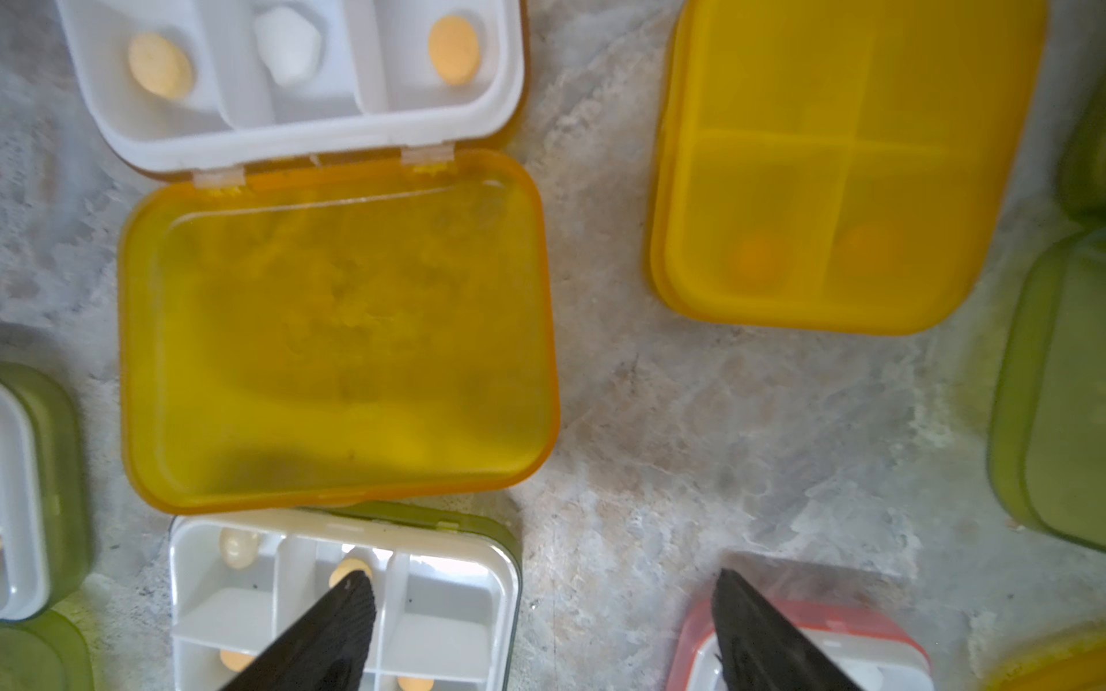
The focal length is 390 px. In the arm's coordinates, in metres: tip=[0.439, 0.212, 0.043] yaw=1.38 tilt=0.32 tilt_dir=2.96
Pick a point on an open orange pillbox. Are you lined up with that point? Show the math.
Open orange pillbox: pixel (335, 335)
Spot straight below the gripper: (538, 528)
Gap right in the image ≈ -0.057 m
Gap up in the image ≈ 0.055 m
Image right, in the arm's axes = (cos(yaw), sin(yaw)) = (cos(1.38), sin(1.38)) = (0.190, 0.982)
Image up, in the arm's axes = (-sin(yaw), cos(yaw)) = (-0.982, 0.190)
Move = gap right × image right + gap up × image up = -0.057 × (0.190, 0.982) + 0.055 × (-0.982, 0.190) = (-0.065, -0.046) m
Target = tip + move = (0.439, 0.212) + (-0.065, -0.046) = (0.374, 0.166) m
Distance to move = √((-0.065)² + (-0.046)²) = 0.080 m
Lined up (within 0.02 m)? 0.080 ≥ 0.02, so no
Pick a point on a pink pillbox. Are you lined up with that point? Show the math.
Pink pillbox: pixel (837, 626)
Spot straight below the gripper: (538, 528)
Gap right in the image ≈ 0.091 m
Gap up in the image ≈ -0.025 m
Image right, in the arm's axes = (cos(yaw), sin(yaw)) = (cos(1.38), sin(1.38)) = (0.190, 0.982)
Image up, in the arm's axes = (-sin(yaw), cos(yaw)) = (-0.982, 0.190)
Move = gap right × image right + gap up × image up = 0.091 × (0.190, 0.982) + (-0.025) × (-0.982, 0.190) = (0.042, 0.085) m
Target = tip + move = (0.439, 0.212) + (0.042, 0.085) = (0.481, 0.297) m
Distance to move = √(0.042² + 0.085²) = 0.095 m
Lined up (within 0.02 m)? 0.095 ≥ 0.02, so no
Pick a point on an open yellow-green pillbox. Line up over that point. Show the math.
Open yellow-green pillbox: pixel (449, 598)
Spot straight below the gripper: (538, 528)
Gap right in the image ≈ -0.028 m
Gap up in the image ≈ -0.023 m
Image right, in the arm's axes = (cos(yaw), sin(yaw)) = (cos(1.38), sin(1.38)) = (0.190, 0.982)
Image up, in the arm's axes = (-sin(yaw), cos(yaw)) = (-0.982, 0.190)
Move = gap right × image right + gap up × image up = -0.028 × (0.190, 0.982) + (-0.023) × (-0.982, 0.190) = (0.017, -0.032) m
Target = tip + move = (0.439, 0.212) + (0.017, -0.032) = (0.456, 0.180) m
Distance to move = √(0.017² + (-0.032)²) = 0.036 m
Lined up to begin with (within 0.02 m)? 0.036 ≥ 0.02, so no
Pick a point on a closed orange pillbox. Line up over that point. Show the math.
Closed orange pillbox: pixel (837, 168)
Spot straight below the gripper: (538, 528)
Gap right in the image ≈ 0.067 m
Gap up in the image ≈ 0.092 m
Image right, in the arm's axes = (cos(yaw), sin(yaw)) = (cos(1.38), sin(1.38)) = (0.190, 0.982)
Image up, in the arm's axes = (-sin(yaw), cos(yaw)) = (-0.982, 0.190)
Move = gap right × image right + gap up × image up = 0.067 × (0.190, 0.982) + 0.092 × (-0.982, 0.190) = (-0.078, 0.083) m
Target = tip + move = (0.439, 0.212) + (-0.078, 0.083) = (0.361, 0.295) m
Distance to move = √((-0.078)² + 0.083²) = 0.114 m
Lined up to begin with (within 0.02 m)? 0.114 ≥ 0.02, so no
